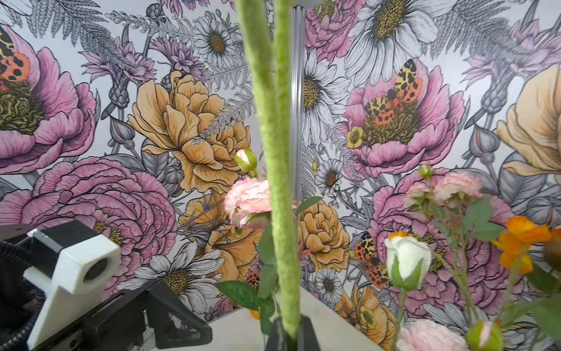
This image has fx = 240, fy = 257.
In camera coordinates, the spot at pixel (546, 18) has a depth of 39 cm.
In this photo, of the spot at pixel (506, 76) and the spot at pixel (374, 341), the more distant one is the spot at pixel (374, 341).
From where the picture was taken, the spot at pixel (554, 70) is about 38 cm away.
In this photo, of the spot at pixel (217, 23) and the spot at pixel (60, 253), the more distant one is the spot at pixel (217, 23).
The z-distance from the camera to the spot at pixel (488, 0) is 45 cm.
